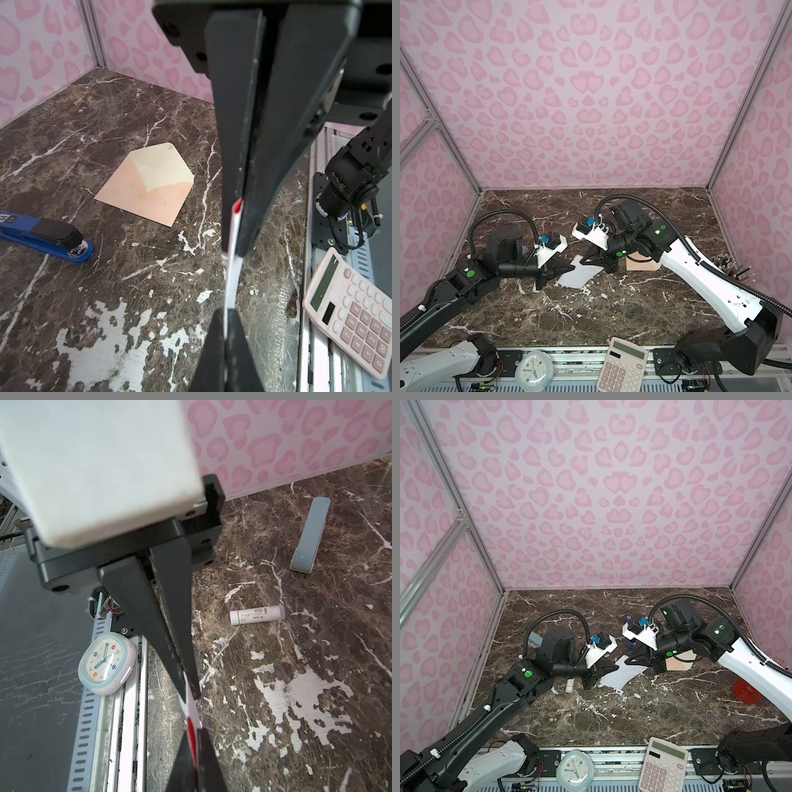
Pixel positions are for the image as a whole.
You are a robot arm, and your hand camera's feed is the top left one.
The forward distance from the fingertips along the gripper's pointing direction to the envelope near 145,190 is 348mm.
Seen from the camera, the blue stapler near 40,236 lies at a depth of 315mm.
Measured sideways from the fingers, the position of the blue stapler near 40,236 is 260mm to the left.
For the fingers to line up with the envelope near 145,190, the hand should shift 157mm to the left.
